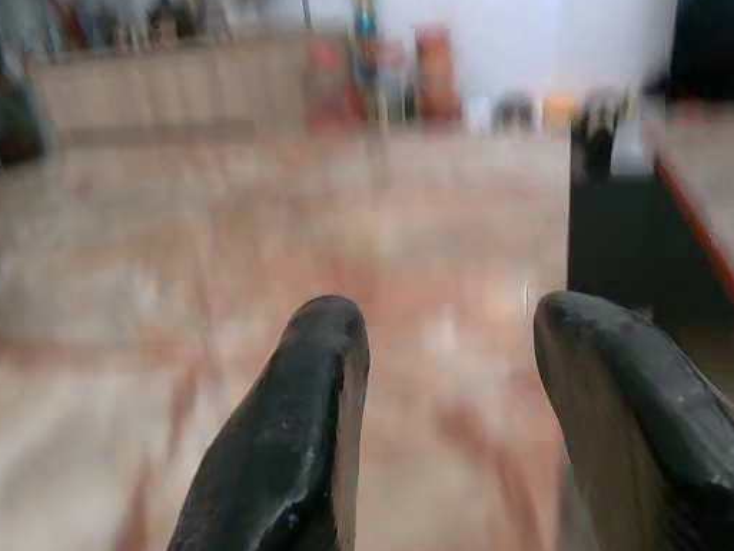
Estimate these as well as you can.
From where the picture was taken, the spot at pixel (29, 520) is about 23.5 cm away.
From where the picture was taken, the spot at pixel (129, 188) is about 80.3 cm away.
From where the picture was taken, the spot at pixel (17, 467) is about 26.4 cm away.
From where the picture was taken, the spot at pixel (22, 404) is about 30.9 cm away.
